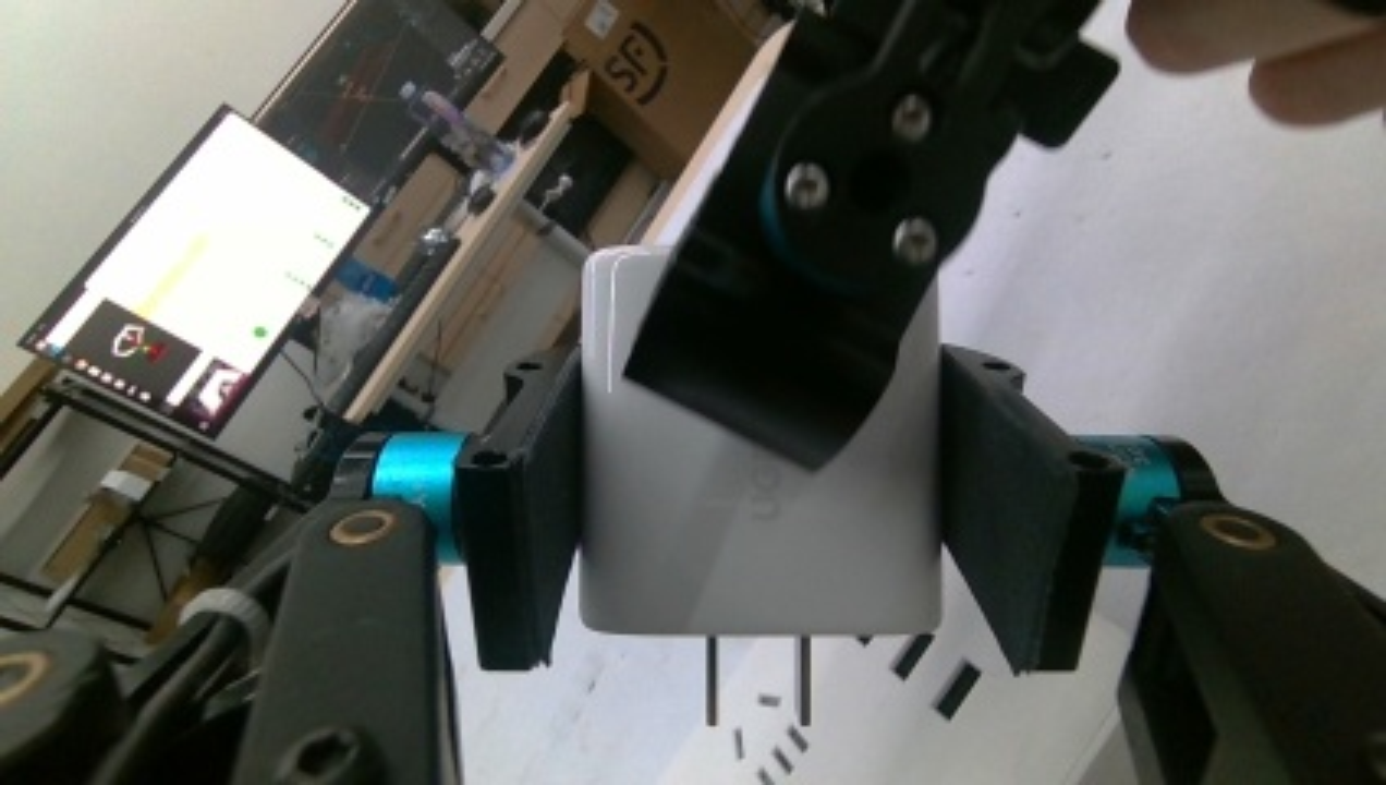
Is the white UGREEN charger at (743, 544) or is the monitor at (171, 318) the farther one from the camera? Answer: monitor
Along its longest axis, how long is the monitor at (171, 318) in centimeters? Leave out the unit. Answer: 60.3
